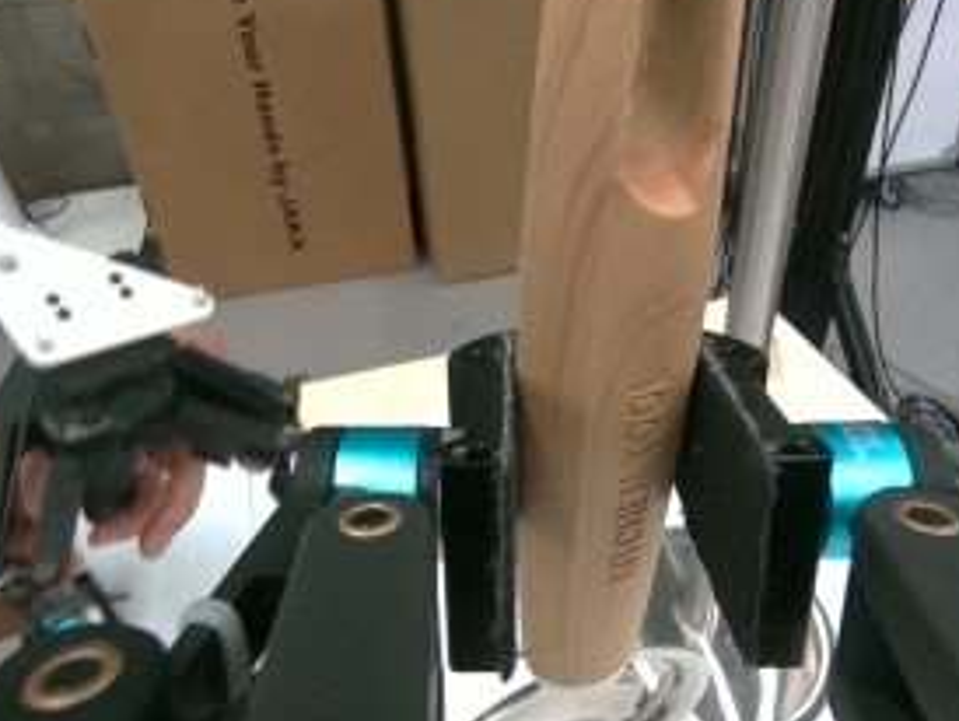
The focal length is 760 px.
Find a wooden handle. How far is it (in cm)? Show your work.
Pixel: (589, 414)
Edges: (524, 304), (698, 321)
Apparent span = √((698 − 524)² + (321 − 304)²) = 175 px
Real span ≈ 2.1 cm
Distance from the camera = focal length × real span ÷ apparent span = 760 × 2.1 ÷ 175 = 9.1 cm
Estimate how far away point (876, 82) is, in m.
1.24
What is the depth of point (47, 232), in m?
2.09
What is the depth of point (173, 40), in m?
1.54
